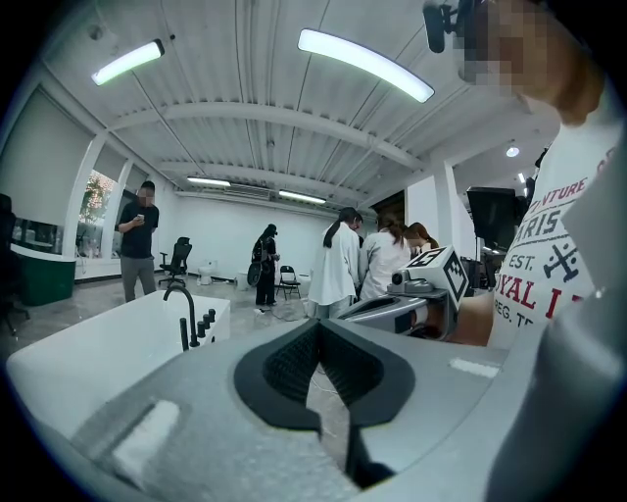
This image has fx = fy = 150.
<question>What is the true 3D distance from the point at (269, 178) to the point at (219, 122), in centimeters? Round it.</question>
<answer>Close to 157 centimeters.</answer>
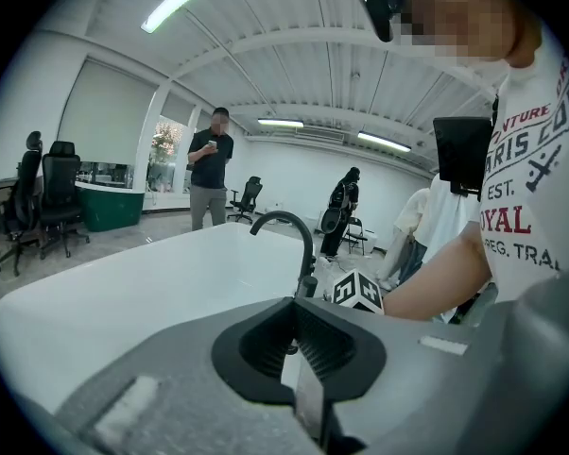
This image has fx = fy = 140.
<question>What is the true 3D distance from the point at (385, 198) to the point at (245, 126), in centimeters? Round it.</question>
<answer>Close to 455 centimeters.</answer>
